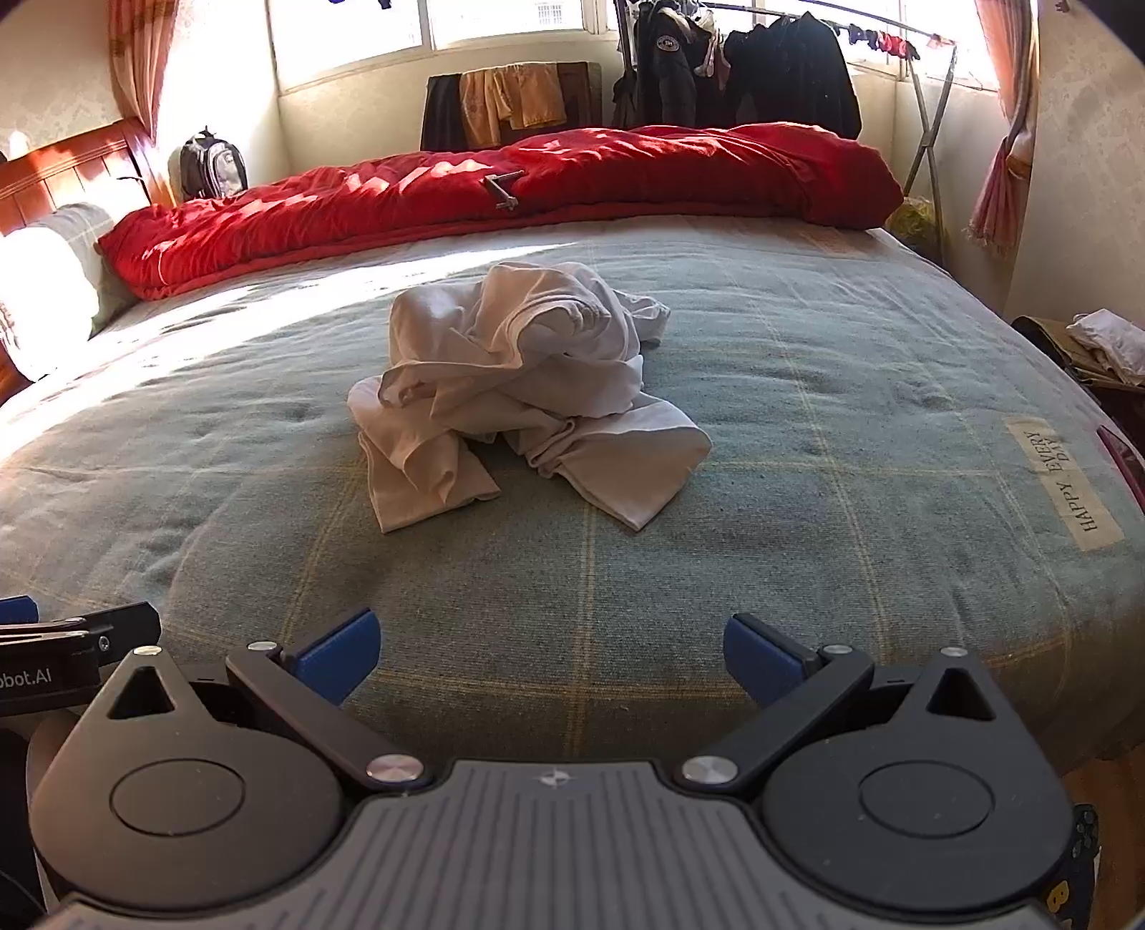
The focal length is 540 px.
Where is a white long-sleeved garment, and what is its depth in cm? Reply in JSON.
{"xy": [530, 353], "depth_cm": 28.6}
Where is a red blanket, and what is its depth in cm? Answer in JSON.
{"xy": [769, 169], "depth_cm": 75.3}
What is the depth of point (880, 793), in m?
0.045
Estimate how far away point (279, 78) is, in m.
1.791
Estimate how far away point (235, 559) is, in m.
0.287
